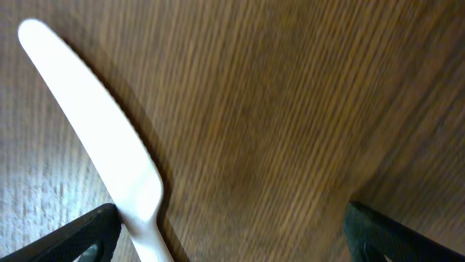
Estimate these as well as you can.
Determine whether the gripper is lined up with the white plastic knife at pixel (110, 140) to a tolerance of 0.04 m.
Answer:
no
